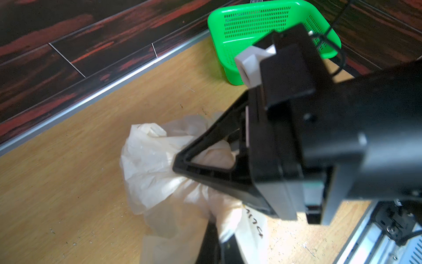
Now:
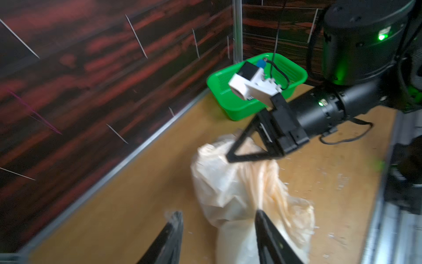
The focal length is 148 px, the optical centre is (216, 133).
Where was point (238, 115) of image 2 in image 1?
[238, 79]
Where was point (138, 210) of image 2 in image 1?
[91, 166]
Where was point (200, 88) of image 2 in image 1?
[201, 26]
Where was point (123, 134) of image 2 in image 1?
[77, 62]
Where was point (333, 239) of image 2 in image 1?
[302, 246]
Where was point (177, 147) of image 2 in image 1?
[153, 100]
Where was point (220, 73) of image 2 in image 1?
[229, 11]
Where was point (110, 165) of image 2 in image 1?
[60, 101]
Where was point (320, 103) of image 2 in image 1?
moved
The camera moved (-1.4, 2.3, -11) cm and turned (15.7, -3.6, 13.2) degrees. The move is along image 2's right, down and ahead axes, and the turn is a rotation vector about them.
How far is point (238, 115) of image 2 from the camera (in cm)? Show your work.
Match in image 1: (238, 79)
Lens distortion: small
Without the rotation = (238, 79) rotated by (-15.7, 3.6, -13.2) degrees = (238, 117)
Parallax in y = 117 - 115 = 2 px, too small to triangulate
Depth ≈ 57.9 cm
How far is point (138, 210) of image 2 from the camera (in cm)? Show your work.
Match in image 1: (91, 166)
Lens distortion: small, but non-square pixels can throw off triangulation
Depth ≈ 46.1 cm
